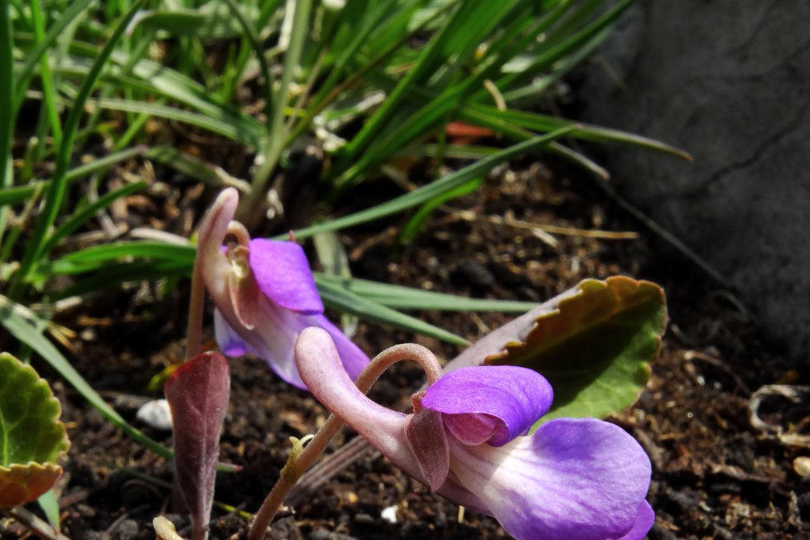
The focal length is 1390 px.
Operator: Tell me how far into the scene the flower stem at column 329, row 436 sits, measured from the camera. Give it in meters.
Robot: 0.078 m.
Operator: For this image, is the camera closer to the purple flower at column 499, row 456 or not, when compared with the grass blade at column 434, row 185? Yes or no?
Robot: Yes.
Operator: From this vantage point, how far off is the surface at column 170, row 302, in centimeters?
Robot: 11.5 cm.
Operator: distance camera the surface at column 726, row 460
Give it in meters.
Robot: 0.099 m.
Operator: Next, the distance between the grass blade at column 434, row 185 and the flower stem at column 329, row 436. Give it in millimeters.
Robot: 32 mm.
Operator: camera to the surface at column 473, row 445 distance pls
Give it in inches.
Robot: 2.9 in.
